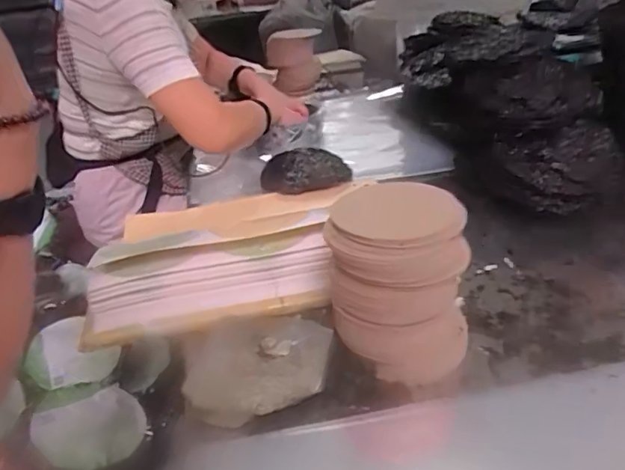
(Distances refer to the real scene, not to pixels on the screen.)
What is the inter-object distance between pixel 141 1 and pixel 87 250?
589mm

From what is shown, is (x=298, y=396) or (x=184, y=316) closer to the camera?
(x=298, y=396)

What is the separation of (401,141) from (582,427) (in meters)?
0.796

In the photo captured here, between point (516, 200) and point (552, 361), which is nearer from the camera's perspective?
point (552, 361)

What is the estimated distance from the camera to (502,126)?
874 millimetres

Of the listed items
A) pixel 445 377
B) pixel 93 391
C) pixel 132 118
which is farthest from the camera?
pixel 132 118

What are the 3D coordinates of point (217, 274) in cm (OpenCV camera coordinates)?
(-12.9, 5.4, 68.9)

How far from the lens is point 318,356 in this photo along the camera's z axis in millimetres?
575

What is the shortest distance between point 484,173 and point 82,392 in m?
0.734

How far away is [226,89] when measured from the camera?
4.155 feet

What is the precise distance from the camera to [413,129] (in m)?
1.136

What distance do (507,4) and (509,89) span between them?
89.6 centimetres

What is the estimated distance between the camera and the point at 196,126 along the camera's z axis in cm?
95.4

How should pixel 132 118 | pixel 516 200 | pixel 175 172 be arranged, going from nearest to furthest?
pixel 516 200 → pixel 132 118 → pixel 175 172

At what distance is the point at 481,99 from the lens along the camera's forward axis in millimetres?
871

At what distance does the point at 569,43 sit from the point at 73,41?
101.0 centimetres

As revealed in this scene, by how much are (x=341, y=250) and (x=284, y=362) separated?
14.8 centimetres

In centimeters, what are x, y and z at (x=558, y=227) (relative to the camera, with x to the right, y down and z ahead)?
(40.3, -1.2, 82.6)

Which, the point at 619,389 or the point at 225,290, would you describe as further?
the point at 225,290

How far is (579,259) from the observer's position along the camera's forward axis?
74.8cm

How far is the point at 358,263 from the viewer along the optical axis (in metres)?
0.523

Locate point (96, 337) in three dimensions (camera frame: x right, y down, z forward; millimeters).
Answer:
(-268, 127, 628)

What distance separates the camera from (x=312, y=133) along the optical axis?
1.161 m
